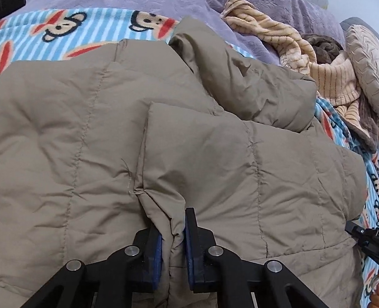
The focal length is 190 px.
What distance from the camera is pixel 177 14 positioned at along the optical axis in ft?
1.026

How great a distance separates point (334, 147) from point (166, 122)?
25.7 cm

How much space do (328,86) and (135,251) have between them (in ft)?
1.854

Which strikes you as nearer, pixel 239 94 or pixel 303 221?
pixel 303 221

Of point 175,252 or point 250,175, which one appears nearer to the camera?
point 175,252

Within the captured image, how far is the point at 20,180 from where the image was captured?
0.076m

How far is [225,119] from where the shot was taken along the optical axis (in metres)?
0.155

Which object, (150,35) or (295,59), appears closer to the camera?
(150,35)

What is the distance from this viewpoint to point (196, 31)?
0.187 m

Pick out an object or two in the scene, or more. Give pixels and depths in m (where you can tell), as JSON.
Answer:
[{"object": "large tan quilted jacket", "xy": [99, 127], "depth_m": 0.109}, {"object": "peach striped garment", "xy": [305, 54], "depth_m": 0.395}, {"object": "round cushion", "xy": [376, 75]}]

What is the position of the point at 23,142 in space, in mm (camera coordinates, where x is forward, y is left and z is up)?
(83, 102, 9)

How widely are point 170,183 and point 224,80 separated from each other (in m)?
0.128

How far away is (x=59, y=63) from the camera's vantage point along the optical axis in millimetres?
109

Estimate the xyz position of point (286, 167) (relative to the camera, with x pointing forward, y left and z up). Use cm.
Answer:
(15.8, -8.9, -1.2)

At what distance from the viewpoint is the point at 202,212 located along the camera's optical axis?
0.118 meters

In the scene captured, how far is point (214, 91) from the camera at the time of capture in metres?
0.190

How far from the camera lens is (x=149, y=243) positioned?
8.1 centimetres

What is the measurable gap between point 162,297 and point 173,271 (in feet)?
0.069
